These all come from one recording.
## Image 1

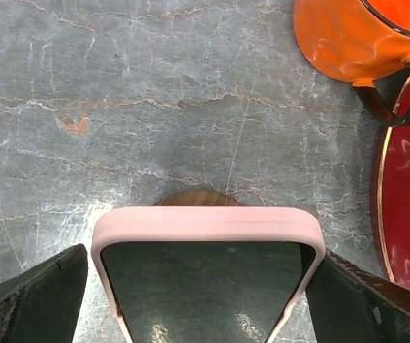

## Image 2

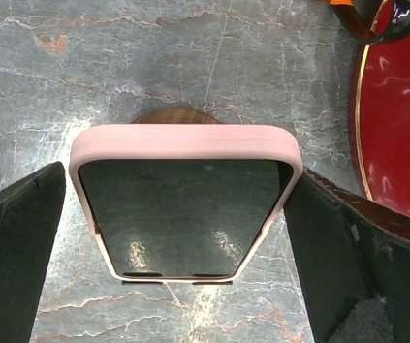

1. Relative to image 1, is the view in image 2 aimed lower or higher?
lower
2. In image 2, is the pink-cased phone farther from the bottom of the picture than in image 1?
yes
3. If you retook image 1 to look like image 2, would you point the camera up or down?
down
